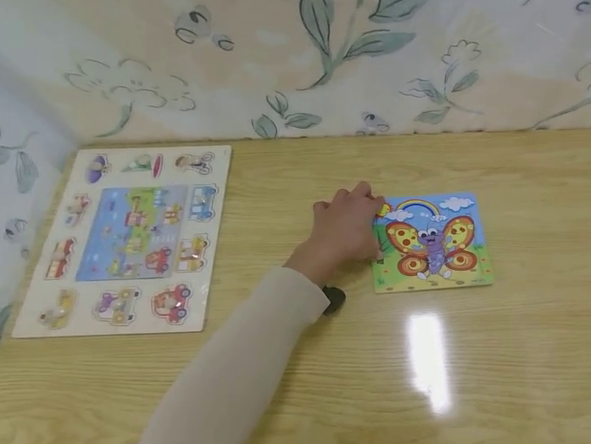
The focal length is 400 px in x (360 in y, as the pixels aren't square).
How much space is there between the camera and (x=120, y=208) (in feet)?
2.015

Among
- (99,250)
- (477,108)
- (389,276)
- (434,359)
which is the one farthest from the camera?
(99,250)

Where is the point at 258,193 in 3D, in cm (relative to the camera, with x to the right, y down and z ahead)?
(-4.8, -4.2, 57.9)

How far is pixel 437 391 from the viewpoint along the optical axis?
1.327ft

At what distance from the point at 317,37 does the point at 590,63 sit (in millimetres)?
326

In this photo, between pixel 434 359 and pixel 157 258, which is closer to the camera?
pixel 434 359

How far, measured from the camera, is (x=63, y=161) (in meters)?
0.684

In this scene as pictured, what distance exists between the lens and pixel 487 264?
1.504 feet

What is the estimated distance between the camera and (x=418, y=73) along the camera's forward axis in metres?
0.477

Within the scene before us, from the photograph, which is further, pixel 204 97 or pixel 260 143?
pixel 260 143

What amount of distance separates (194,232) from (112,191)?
0.485 feet

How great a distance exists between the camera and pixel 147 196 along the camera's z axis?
616mm

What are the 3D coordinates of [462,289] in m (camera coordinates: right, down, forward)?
(0.201, 0.091, 0.450)

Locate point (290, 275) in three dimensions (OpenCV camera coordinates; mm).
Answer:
(-4, 54, 371)

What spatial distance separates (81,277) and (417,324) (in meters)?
0.423

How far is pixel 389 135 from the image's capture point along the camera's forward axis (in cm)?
59.9

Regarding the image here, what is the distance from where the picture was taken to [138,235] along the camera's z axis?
22.95 inches

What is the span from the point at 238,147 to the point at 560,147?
48.2 centimetres

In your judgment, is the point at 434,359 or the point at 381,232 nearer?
the point at 434,359

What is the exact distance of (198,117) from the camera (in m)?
0.607

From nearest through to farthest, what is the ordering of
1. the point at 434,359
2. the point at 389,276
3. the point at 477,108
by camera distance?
the point at 434,359
the point at 389,276
the point at 477,108

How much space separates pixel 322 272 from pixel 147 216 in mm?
302

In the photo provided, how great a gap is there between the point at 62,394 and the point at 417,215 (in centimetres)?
46.9
